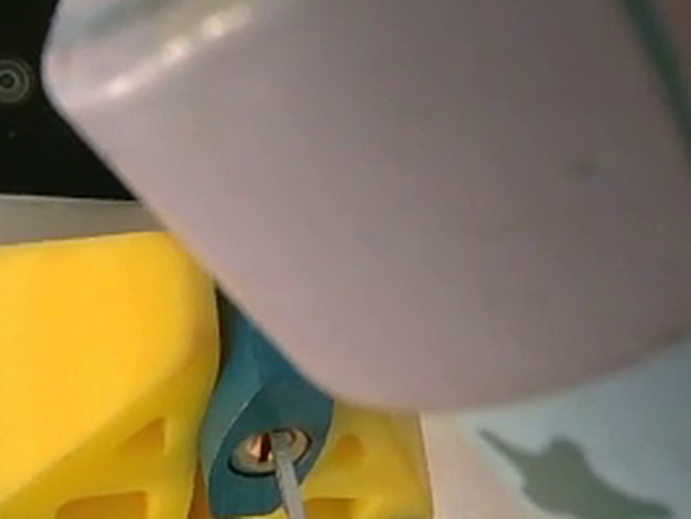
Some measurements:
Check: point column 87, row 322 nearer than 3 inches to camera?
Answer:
no
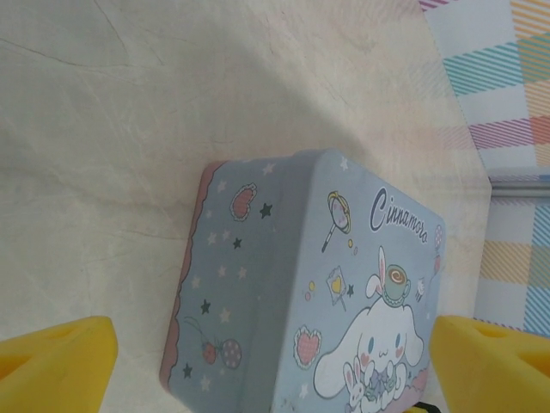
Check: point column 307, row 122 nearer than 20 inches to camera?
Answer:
yes
